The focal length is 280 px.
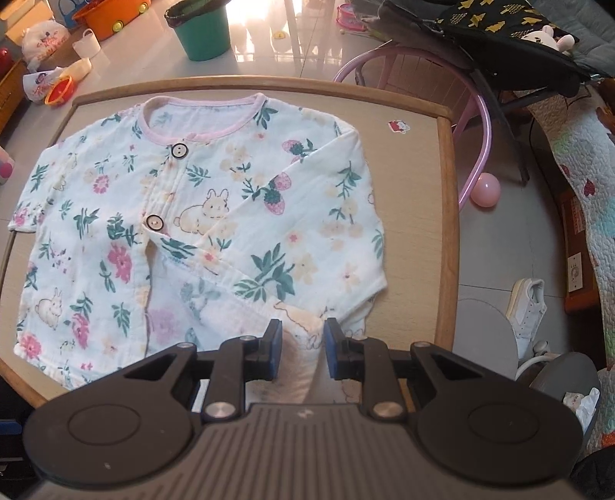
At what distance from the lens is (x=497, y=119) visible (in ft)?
1.575

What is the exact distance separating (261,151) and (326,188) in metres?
0.068

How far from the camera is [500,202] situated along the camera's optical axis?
0.722m

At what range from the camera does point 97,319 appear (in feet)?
0.611

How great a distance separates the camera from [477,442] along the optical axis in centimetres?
4.0

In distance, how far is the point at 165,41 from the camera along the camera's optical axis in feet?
3.315

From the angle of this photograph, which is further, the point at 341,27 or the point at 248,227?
the point at 341,27

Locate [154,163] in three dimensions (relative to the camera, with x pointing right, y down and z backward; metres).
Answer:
(-0.136, -0.086, -0.226)

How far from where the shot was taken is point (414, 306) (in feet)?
0.636

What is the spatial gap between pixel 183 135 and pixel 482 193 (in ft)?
2.468

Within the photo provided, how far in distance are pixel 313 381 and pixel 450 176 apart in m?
0.201

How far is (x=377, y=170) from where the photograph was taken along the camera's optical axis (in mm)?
225

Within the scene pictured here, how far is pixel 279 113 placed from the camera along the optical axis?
0.236 metres

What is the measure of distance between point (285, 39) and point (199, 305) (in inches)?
48.62

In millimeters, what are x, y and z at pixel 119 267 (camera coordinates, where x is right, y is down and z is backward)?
(-149, 8, -196)

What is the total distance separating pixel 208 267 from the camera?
0.180 meters

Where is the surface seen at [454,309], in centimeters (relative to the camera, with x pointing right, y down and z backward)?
(11.3, 3.9, -19.2)

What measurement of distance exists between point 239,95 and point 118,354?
0.262 metres

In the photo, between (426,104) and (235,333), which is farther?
(426,104)

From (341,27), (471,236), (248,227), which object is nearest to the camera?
(248,227)

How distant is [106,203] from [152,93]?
0.153 meters

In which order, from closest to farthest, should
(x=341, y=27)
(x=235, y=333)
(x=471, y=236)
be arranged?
(x=235, y=333), (x=471, y=236), (x=341, y=27)

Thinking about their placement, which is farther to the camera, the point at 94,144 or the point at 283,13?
the point at 283,13
